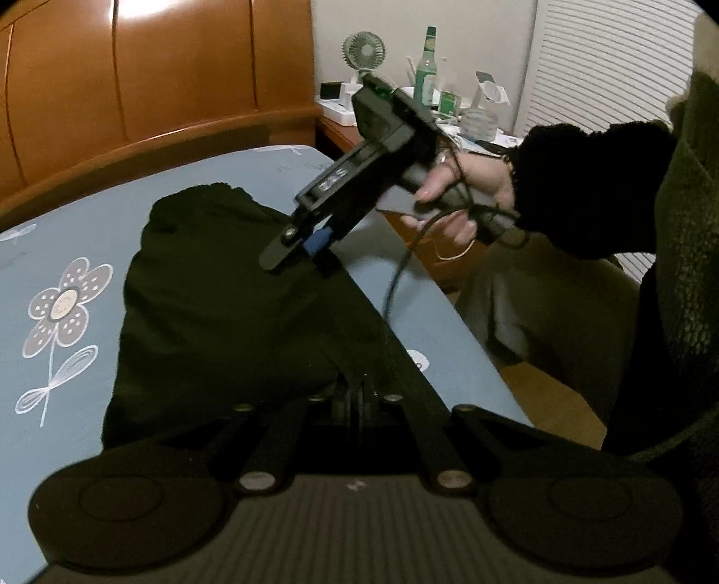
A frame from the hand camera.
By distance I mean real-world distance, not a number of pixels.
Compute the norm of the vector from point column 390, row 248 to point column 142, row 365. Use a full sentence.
The Euclidean distance from point column 390, row 248 to point column 142, row 365 measures 28.8 cm.
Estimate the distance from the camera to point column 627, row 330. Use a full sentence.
In this image, the depth of point column 627, row 330 is roughly 27.0 cm.
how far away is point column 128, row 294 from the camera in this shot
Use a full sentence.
Along the camera's viewing axis, point column 128, row 294 is 28.4 cm out.
